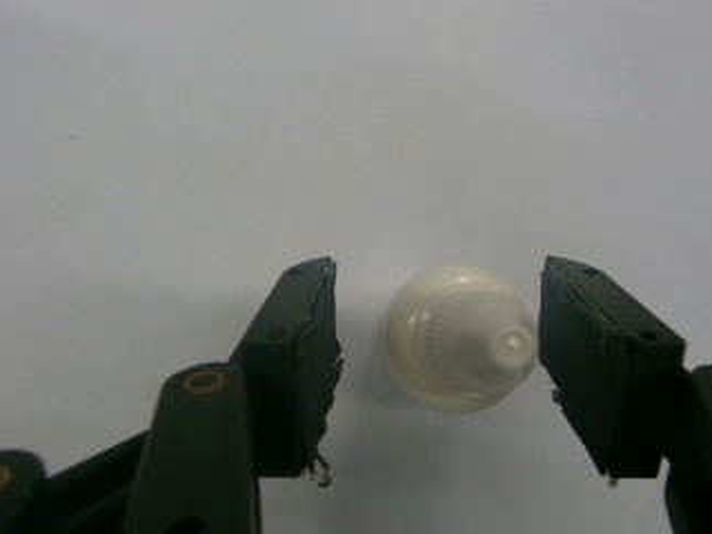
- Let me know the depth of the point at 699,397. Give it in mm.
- I'd estimate 61 mm.
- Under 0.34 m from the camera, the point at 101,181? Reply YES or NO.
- YES
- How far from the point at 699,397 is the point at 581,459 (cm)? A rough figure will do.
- That's roughly 9 cm.
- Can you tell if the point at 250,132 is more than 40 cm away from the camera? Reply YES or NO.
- NO
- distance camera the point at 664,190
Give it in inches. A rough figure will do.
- That's 6 in.
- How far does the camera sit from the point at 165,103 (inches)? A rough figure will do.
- I'd say 6 in.
